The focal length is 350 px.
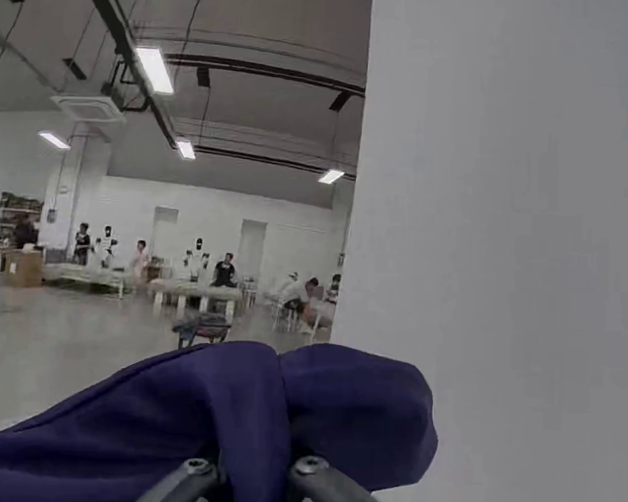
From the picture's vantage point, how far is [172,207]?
6.889 meters

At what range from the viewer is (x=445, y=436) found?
0.478 meters

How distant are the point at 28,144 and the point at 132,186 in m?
2.842

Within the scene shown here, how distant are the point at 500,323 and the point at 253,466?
0.457 metres

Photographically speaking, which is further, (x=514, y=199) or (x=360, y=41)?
(x=360, y=41)

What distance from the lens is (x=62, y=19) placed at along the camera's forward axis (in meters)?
4.056

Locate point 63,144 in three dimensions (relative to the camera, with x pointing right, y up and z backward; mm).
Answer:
(-5392, 2574, -6159)

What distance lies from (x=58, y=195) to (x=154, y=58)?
4.698 meters

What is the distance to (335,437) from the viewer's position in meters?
0.108

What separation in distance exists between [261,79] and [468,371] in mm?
7366

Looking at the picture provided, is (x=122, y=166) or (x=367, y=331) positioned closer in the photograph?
(x=367, y=331)

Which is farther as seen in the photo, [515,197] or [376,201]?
[376,201]

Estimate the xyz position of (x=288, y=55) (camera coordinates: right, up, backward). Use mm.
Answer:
(-291, 2967, -4790)

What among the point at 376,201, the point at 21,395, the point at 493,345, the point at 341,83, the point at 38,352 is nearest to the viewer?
the point at 493,345

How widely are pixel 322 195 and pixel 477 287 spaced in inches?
290.82

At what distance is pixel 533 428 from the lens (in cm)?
32.4

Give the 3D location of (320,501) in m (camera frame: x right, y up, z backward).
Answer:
(0.004, -0.056, -0.066)

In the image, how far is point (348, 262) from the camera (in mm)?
1196

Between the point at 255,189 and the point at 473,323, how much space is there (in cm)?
723.3

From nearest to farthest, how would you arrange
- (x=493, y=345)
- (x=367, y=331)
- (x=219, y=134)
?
(x=493, y=345), (x=367, y=331), (x=219, y=134)

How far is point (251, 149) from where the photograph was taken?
764.4 centimetres

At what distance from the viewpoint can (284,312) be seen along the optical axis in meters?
6.599

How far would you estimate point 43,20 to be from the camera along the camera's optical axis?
3923mm
